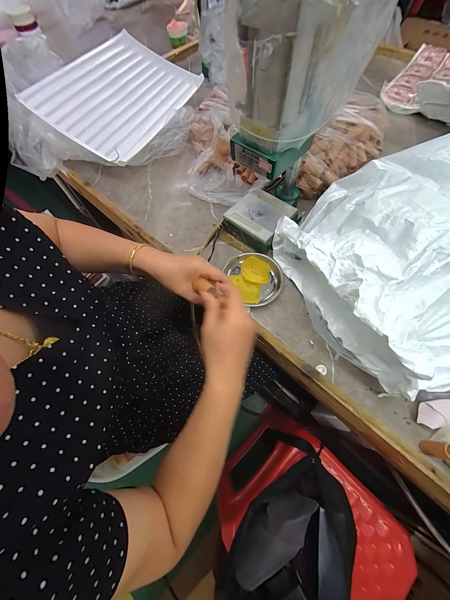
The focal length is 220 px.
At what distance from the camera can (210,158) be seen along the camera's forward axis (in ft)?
1.954

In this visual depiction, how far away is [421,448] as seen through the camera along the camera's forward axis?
34.2 centimetres

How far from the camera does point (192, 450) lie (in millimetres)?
271

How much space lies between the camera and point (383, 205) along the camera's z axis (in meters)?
0.379

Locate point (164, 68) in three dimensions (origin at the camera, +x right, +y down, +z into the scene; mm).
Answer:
(-196, -746, 724)

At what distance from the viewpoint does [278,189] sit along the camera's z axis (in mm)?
553

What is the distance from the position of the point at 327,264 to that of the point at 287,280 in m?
0.115

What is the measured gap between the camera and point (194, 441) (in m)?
0.270

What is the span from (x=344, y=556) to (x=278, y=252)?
0.559 meters

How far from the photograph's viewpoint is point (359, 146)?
1.763ft

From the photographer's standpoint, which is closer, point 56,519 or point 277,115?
point 56,519

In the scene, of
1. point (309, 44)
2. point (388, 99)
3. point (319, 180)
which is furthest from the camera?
point (388, 99)

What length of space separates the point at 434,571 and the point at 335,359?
0.481 metres

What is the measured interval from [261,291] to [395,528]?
1.747 feet

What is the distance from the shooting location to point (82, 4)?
1.103 meters

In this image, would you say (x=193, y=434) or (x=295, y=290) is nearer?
(x=193, y=434)

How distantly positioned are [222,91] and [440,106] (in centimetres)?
61.5

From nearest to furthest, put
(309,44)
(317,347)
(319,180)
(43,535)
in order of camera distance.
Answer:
(43,535) → (309,44) → (317,347) → (319,180)

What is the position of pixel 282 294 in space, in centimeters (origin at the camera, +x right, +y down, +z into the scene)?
(12.0, -1.2, 47.0)

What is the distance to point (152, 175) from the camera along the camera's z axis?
65.6cm

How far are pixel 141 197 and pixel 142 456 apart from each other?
679 mm

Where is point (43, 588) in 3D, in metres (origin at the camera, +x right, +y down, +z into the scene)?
(-0.112, 0.178, 0.139)

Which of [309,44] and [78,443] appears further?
[309,44]
